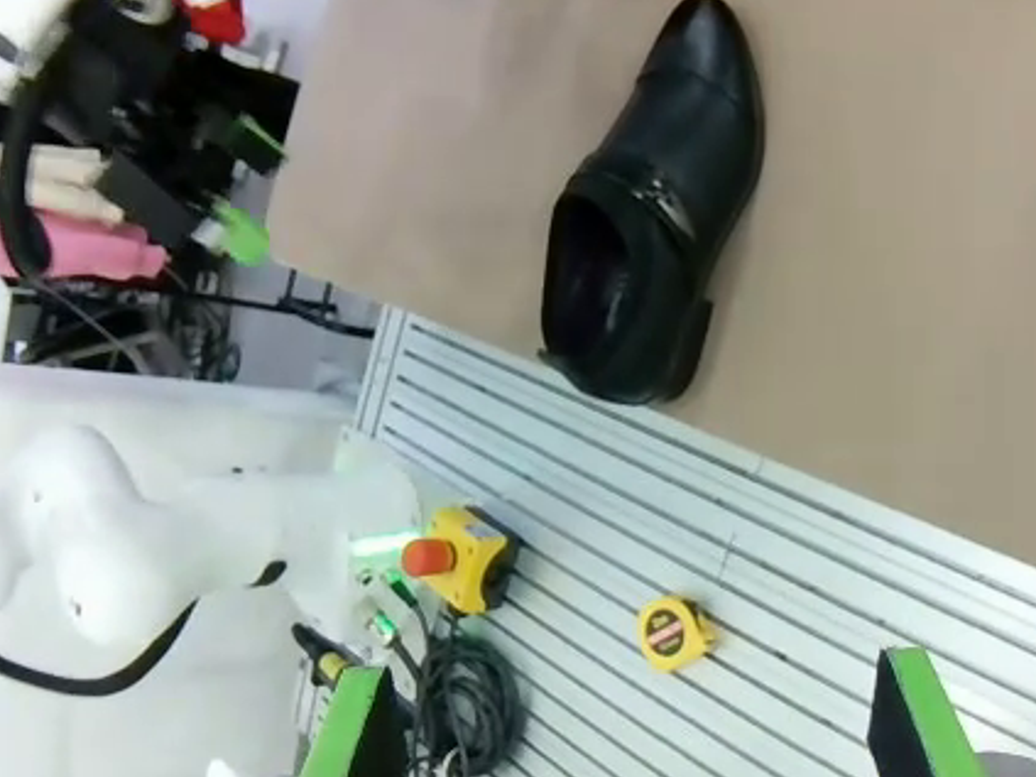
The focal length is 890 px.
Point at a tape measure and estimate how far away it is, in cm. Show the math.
Location: (674, 631)
Opposite edges: (656, 599), (688, 663)
Apparent size = √((688 − 656)² + (663 − 599)²) = 72 px
True size ≈ 5.8 cm
Depth = focal length × true size / apparent size = 890 × 5.8 / 72 = 71.7 cm
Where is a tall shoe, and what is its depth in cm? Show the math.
Location: (647, 214)
Opposite edges: (579, 171), (735, 222)
Apparent size = √((735 − 579)² + (222 − 171)²) = 164 px
True size ≈ 10.0 cm
Depth = focal length × true size / apparent size = 890 × 10.0 / 164 = 54.3 cm
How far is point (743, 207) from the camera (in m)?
0.548
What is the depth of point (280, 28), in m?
2.845
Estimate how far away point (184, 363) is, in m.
3.048
